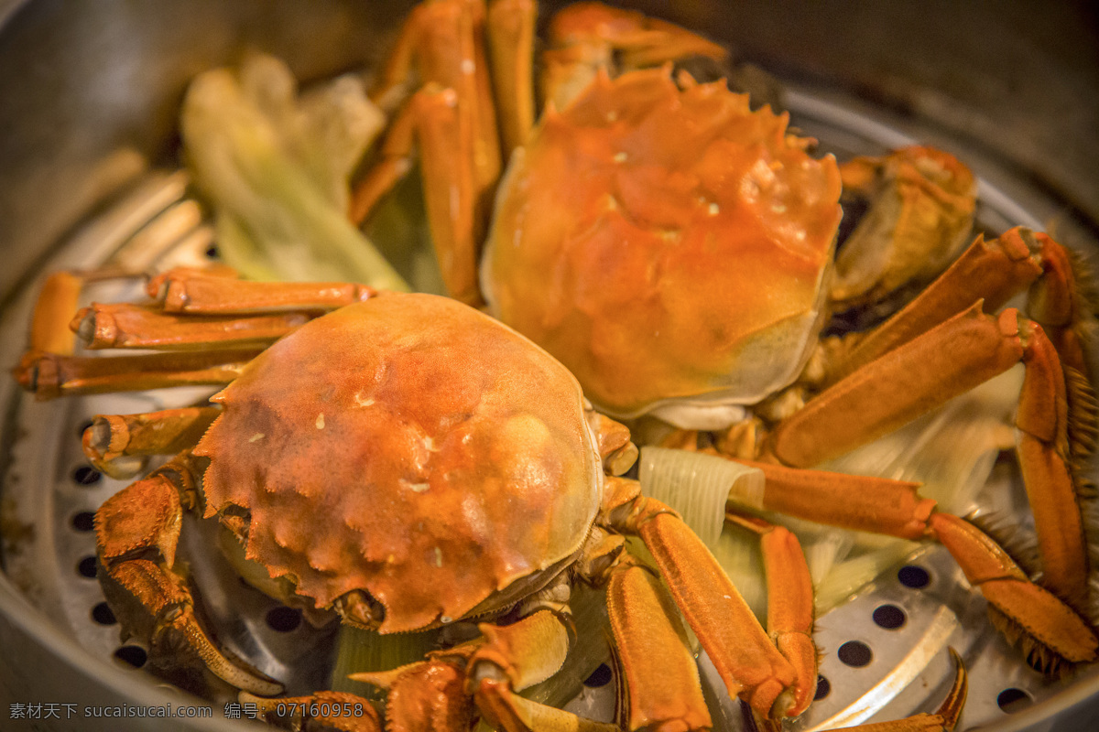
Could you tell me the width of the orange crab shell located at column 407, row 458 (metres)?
0.063 metres.

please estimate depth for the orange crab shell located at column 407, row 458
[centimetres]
18.2 centimetres.

